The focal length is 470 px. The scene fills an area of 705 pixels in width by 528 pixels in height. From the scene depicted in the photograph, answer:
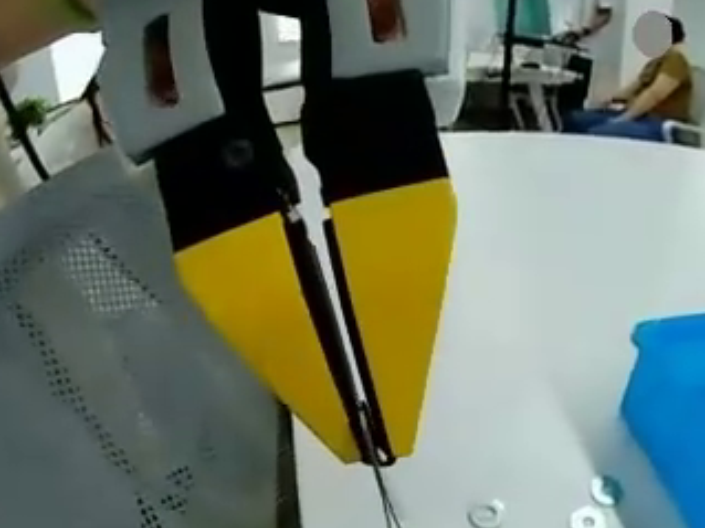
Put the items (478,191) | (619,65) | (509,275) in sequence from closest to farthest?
(509,275)
(478,191)
(619,65)

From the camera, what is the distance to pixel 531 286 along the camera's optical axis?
1.033 ft

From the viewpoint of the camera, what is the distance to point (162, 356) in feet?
0.696

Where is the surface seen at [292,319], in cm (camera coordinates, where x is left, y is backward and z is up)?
(1.0, -7.6, -0.9)

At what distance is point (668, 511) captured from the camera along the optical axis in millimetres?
149

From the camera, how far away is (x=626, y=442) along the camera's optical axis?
0.612 feet

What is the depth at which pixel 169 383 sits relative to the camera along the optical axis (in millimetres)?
209

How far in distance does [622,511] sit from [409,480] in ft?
0.320

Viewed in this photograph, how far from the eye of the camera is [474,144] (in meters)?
0.652

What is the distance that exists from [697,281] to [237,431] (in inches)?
14.29

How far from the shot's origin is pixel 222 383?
23.2cm

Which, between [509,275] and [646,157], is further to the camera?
[646,157]

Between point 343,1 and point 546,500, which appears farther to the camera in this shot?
point 546,500

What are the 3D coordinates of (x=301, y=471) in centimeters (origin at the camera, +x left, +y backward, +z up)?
(2.5, -19.5, -9.2)

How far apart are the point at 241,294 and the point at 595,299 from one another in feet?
0.951

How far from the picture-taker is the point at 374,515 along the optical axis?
172 millimetres

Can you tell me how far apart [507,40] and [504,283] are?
5.723 ft

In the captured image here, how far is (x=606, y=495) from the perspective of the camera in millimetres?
163

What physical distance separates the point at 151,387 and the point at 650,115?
229.4 centimetres

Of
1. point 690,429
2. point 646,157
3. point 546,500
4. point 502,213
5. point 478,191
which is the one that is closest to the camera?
point 690,429

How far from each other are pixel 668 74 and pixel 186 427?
2339 mm

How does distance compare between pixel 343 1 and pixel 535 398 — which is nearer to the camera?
pixel 343 1

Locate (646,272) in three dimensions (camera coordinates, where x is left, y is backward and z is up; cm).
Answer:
(-23.5, -32.4, 0.3)
